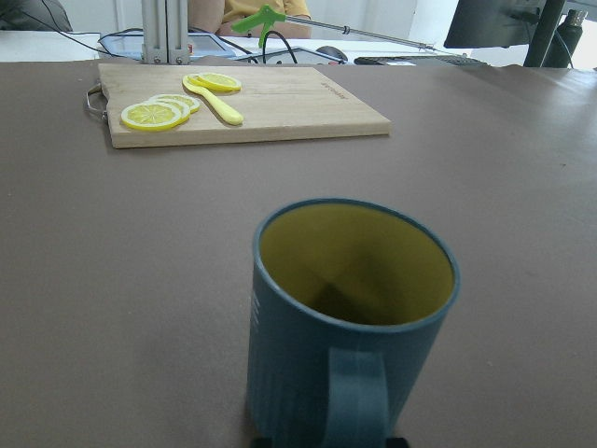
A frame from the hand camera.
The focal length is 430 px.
For this image, is the camera closer to point (322, 210) or not, when compared with point (216, 189)? Answer yes or no. Answer: yes
I want to know how far point (493, 106) is from the camera. Give it in m. Answer: about 0.718 m
Quick one: depth of point (286, 111)? Give it in m. Answer: about 0.525 m
How much distance separates the camera from point (104, 154)? Give it in m. Answer: about 0.413 m
